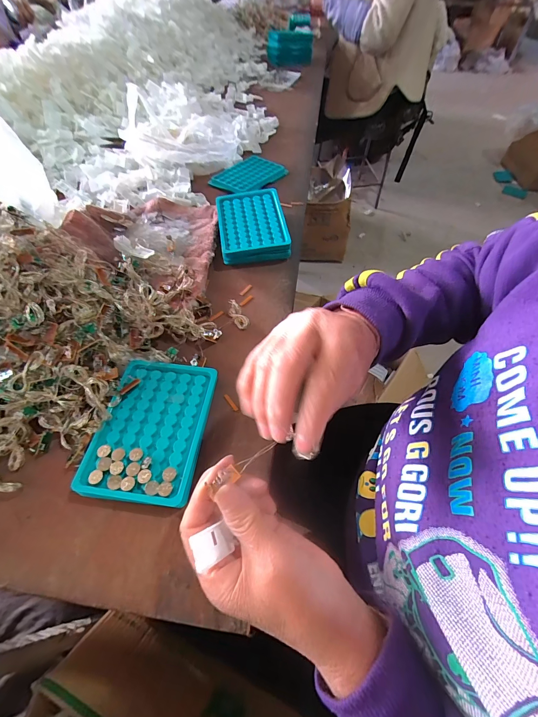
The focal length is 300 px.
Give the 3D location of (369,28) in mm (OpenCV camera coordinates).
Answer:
(364, -1199, 1102)

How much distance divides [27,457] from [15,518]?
52 mm

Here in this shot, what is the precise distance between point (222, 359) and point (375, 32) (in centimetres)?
149.4

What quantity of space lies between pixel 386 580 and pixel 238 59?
1314 millimetres

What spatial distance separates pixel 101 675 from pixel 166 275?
515mm

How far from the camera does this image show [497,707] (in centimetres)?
13.8

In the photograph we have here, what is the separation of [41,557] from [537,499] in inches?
13.44

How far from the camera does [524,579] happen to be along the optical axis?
0.458 ft

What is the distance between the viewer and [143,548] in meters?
0.24

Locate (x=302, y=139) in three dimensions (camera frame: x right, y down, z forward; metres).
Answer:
(0.074, -0.491, 0.681)

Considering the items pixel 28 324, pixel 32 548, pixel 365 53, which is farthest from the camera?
pixel 365 53

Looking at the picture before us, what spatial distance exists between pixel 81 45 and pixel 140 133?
0.50 meters

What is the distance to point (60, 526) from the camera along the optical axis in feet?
0.84

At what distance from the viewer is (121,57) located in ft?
2.42

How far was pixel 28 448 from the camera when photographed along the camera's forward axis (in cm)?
28.7

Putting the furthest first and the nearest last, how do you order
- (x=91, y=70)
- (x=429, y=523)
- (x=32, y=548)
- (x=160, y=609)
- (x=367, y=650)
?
(x=91, y=70) → (x=32, y=548) → (x=160, y=609) → (x=429, y=523) → (x=367, y=650)

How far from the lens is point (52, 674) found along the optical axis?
37.3cm

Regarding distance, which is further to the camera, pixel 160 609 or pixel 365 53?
pixel 365 53

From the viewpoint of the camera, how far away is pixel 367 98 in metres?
1.32

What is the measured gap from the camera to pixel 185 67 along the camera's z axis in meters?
0.80

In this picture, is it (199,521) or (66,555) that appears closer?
(199,521)

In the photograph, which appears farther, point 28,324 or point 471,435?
point 28,324

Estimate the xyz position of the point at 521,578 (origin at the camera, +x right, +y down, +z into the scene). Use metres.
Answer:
(0.117, 0.102, 0.141)
